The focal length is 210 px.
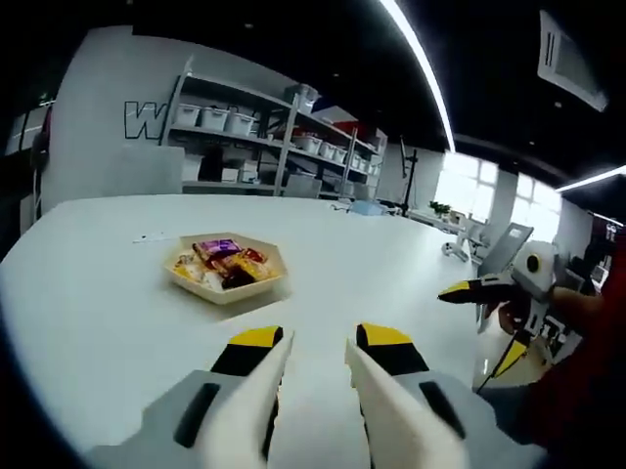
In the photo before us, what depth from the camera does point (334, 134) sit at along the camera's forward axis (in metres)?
3.181

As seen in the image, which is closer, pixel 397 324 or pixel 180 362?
pixel 180 362

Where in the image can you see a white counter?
(117,293)

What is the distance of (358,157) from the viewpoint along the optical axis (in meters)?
3.714

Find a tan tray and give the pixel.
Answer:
[227, 290]

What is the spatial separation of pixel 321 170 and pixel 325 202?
2549 millimetres

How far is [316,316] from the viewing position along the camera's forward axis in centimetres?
26.2

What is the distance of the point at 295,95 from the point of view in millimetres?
2185

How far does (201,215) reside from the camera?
1.915 ft

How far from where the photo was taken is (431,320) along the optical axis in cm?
28.0

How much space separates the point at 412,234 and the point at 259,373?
1087mm

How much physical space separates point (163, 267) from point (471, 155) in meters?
5.973

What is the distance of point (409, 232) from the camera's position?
1043 millimetres

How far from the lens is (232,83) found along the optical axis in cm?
153.7

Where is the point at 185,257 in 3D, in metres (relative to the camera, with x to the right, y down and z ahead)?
(-0.213, 0.036, 0.282)

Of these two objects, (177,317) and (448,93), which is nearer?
(177,317)

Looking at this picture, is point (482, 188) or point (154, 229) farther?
point (482, 188)

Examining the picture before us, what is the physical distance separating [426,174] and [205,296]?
5.768 m

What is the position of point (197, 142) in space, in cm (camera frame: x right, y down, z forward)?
(-140.8, -108.2, 193.4)
